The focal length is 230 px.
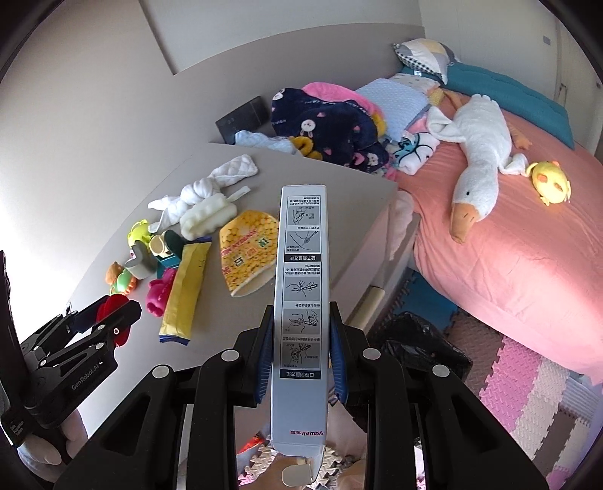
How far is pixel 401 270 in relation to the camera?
0.749 meters

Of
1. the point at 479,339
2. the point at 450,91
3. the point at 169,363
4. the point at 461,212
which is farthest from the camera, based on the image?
the point at 450,91

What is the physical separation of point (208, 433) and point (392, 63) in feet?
5.773

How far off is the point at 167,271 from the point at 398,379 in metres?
0.283

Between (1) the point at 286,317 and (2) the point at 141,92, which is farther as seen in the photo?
(2) the point at 141,92

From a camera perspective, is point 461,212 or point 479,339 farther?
point 479,339

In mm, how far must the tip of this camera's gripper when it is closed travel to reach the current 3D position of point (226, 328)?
139

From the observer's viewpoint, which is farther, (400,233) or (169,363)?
(400,233)

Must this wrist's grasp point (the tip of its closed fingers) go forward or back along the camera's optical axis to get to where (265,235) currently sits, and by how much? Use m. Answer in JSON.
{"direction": "forward", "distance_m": 0.142}

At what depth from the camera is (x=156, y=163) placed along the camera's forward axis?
449 mm

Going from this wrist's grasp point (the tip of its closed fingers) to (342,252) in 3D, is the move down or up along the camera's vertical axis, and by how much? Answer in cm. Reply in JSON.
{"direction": "up", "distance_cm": 3.7}

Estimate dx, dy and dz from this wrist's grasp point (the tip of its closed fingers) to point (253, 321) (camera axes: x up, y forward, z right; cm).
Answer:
(-3.4, 10.1, -5.1)

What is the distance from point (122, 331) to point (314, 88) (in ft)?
2.228

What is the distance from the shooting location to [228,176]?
34.7 cm

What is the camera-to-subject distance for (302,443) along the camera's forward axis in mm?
80

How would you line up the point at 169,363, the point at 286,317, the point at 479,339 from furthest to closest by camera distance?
the point at 479,339 > the point at 169,363 > the point at 286,317

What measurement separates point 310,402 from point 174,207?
0.352 m

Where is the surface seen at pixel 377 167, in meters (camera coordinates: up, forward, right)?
(0.220, 0.543, 0.195)

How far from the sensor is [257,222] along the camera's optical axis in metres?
0.270

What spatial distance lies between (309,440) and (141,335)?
282mm

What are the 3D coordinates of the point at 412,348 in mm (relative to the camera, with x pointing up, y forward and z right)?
(-362, 761, 426)

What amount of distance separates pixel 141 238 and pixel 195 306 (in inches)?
7.46

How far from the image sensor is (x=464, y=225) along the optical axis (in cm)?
50.7

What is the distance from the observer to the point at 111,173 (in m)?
0.367

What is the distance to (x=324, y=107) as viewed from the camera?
0.497 meters

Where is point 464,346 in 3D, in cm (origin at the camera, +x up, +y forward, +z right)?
(-38.4, 72.2, 67.5)

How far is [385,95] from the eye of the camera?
0.702 meters
